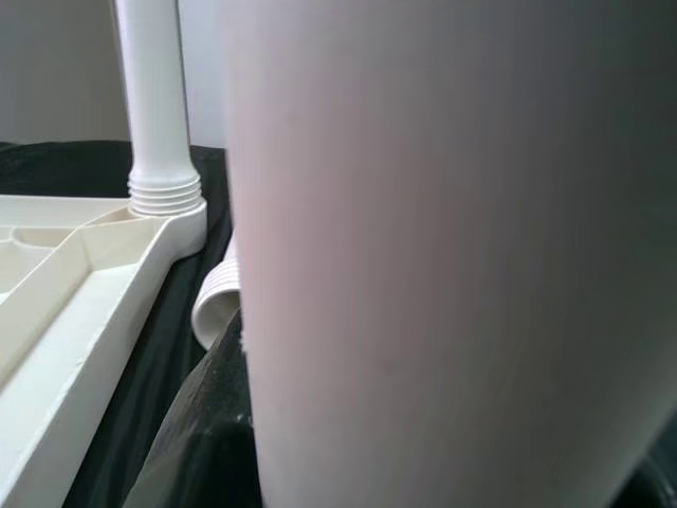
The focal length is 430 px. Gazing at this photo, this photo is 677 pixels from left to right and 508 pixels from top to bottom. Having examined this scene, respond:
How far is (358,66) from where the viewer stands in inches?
1.98

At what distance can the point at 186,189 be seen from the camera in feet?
1.001

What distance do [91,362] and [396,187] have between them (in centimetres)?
18.1

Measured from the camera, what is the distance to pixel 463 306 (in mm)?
56

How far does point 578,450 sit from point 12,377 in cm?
23.6

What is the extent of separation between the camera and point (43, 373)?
0.667 feet

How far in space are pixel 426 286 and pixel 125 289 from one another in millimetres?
212

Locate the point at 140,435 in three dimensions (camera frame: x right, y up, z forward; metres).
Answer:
(-0.084, -0.080, 0.181)

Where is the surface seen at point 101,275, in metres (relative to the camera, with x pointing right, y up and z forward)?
(-0.157, -0.019, 0.282)

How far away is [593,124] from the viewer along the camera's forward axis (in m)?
0.050

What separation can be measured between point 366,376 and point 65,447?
0.153 meters

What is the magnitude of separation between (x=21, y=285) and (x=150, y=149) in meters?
0.107

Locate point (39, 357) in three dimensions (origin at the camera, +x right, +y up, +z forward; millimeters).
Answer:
(-150, -55, 213)

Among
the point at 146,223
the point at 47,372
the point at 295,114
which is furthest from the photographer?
the point at 146,223

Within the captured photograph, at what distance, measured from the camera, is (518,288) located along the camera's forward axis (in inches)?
2.18

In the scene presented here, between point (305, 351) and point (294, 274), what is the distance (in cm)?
1.2

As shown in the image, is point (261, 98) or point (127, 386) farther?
point (127, 386)

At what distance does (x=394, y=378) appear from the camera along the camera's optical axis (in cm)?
6.1

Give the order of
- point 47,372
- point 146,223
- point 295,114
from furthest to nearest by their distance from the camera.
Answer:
point 146,223 → point 47,372 → point 295,114

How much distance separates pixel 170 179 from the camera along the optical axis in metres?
0.288

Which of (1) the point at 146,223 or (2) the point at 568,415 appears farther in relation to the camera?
(1) the point at 146,223

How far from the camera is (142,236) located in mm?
285

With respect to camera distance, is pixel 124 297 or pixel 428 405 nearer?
pixel 428 405
